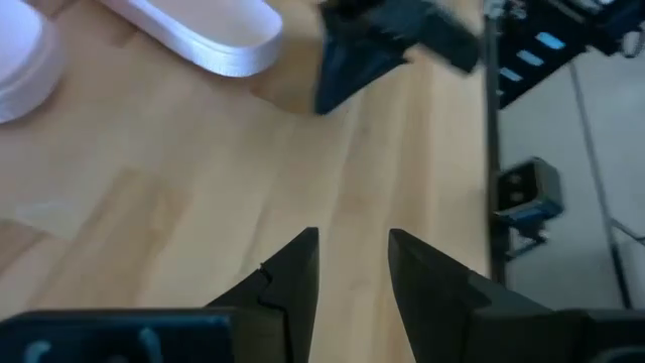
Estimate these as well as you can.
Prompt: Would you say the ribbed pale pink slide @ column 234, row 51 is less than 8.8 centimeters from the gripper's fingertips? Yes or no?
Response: No.

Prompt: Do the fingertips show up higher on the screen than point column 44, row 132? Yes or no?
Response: No.

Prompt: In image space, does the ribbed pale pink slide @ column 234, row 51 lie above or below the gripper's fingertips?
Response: Above.

